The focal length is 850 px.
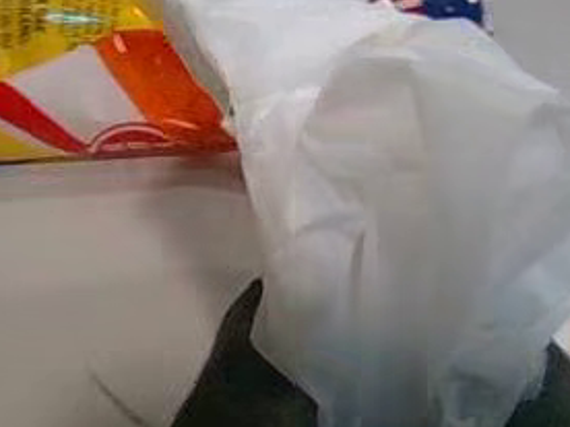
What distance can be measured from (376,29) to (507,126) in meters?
0.024

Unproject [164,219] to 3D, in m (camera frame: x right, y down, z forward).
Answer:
(-0.021, 0.001, 0.145)

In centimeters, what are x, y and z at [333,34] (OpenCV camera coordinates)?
(0.5, -1.9, 9.0)

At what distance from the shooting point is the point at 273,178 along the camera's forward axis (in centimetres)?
7.7

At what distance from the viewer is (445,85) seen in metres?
0.073

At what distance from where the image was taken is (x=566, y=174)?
0.228ft

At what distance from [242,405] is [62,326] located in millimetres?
71

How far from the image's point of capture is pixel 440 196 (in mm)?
70

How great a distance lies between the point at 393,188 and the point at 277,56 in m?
0.024

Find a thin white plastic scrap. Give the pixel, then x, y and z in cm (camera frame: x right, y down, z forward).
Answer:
(399, 178), at (1.0, -0.3, 7.2)

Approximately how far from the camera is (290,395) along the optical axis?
6.7cm

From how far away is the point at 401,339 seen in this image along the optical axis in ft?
0.227

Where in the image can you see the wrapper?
(27, 17)

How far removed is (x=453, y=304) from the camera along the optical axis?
0.068 meters

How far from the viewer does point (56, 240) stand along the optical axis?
0.468 ft

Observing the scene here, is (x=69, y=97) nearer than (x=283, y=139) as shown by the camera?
No

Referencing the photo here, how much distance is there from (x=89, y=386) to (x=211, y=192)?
4.2 centimetres

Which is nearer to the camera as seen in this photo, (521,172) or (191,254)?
(521,172)
